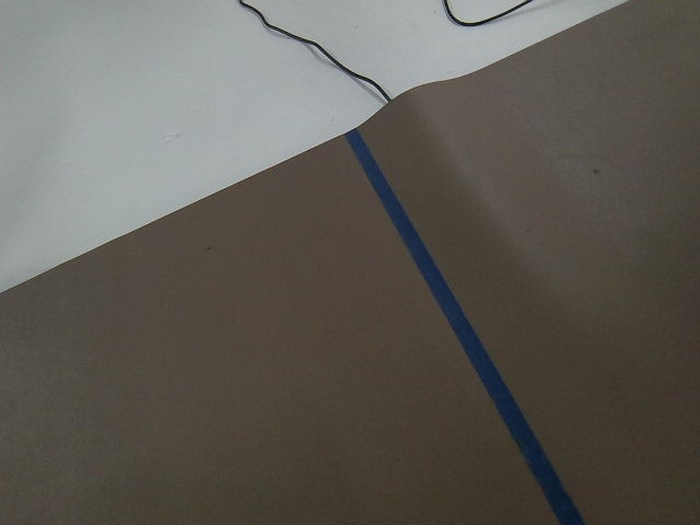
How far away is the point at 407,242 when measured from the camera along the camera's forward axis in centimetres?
31.9

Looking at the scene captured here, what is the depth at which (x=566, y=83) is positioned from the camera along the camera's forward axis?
350mm

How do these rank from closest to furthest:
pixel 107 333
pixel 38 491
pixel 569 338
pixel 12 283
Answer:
pixel 569 338
pixel 38 491
pixel 107 333
pixel 12 283

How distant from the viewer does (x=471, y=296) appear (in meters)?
0.29

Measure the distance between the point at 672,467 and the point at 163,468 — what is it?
26.1cm

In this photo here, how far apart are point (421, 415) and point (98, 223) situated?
1.330 feet

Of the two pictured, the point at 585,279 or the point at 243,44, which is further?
the point at 243,44

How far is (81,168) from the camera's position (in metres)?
0.56

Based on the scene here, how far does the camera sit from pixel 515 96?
1.159 feet

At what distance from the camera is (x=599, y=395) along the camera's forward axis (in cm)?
25.6

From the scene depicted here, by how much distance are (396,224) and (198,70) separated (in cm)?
40.0

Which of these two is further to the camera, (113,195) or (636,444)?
(113,195)

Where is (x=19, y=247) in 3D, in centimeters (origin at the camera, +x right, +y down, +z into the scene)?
(-34.6, -1.9, 52.9)

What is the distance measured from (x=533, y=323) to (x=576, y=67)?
194 millimetres

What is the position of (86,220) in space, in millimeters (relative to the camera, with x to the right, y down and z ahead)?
(-272, -47, 525)

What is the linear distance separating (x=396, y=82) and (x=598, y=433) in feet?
1.30

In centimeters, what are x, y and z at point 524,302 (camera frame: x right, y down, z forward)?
(9.8, 2.1, 28.6)

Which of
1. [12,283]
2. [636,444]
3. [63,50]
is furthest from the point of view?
[63,50]

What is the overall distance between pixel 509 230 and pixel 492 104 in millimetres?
102

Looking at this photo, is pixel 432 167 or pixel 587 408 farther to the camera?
pixel 432 167

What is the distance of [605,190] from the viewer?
307 mm

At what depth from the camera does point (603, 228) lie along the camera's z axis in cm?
29.6

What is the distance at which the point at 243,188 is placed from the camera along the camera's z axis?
14.50 inches
